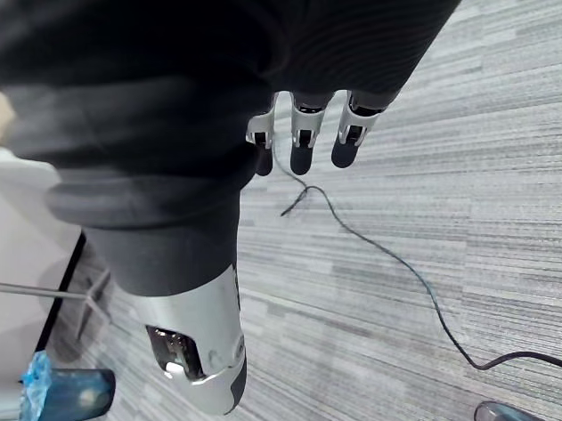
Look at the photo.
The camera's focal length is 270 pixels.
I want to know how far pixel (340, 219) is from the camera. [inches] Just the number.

30.6

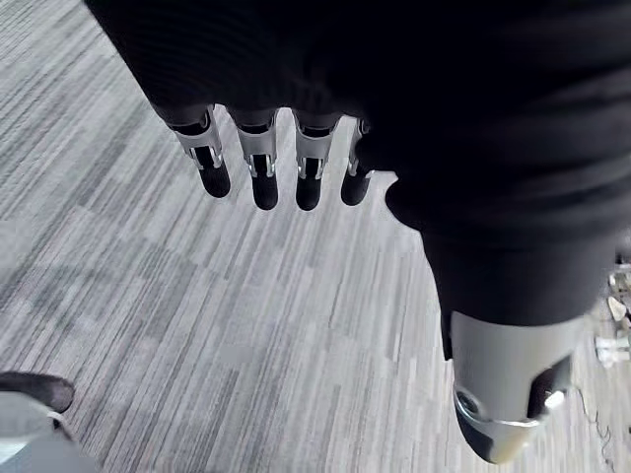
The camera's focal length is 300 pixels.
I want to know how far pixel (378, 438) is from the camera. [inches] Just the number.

32.2

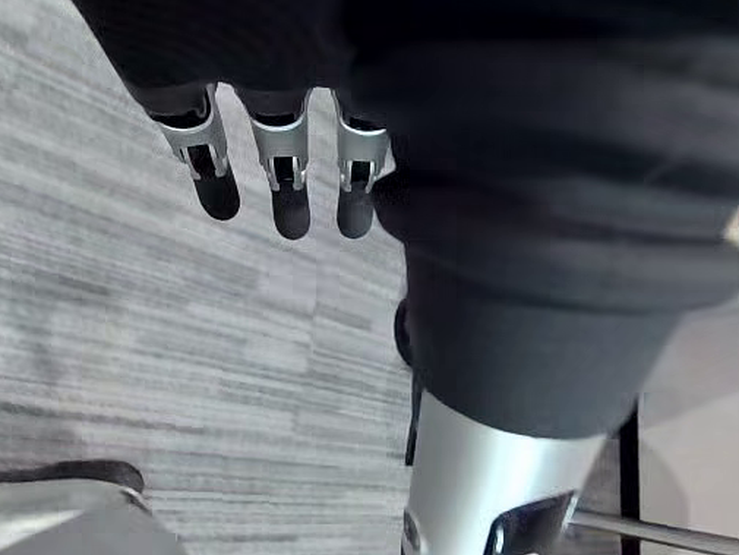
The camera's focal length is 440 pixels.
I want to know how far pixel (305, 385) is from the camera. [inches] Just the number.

26.7

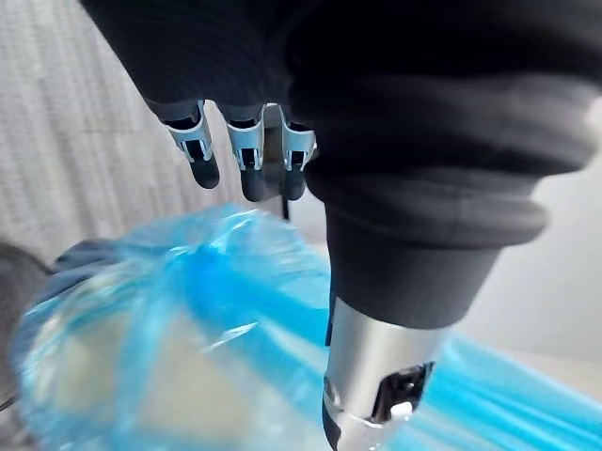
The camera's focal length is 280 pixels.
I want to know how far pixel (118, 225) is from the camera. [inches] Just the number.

27.8

